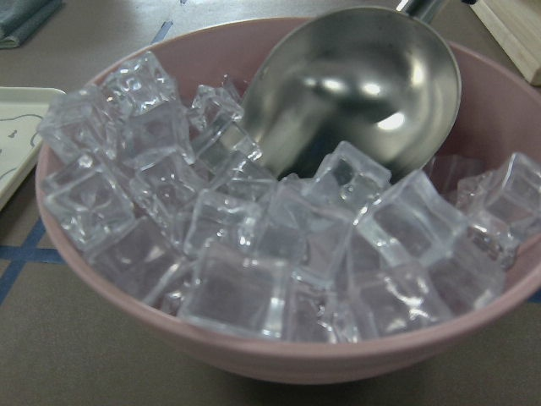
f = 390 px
[request] what is distance of the point at column 227, row 323 to the camera
Measure in centimetres.
[reply] about 11.4 centimeters
[request] I'd like the distance from the camera to the point at column 270, row 71. Measure in centimetres.
[reply] about 20.4 centimeters
[request] Say how far the point at column 205, row 258 is from the point at column 130, row 233. Measure in centimetres.
[reply] about 2.9 centimeters
[request] Guess how far the point at column 33, row 273 is from the lens. Measure in centimetres.
[reply] about 22.9 centimeters
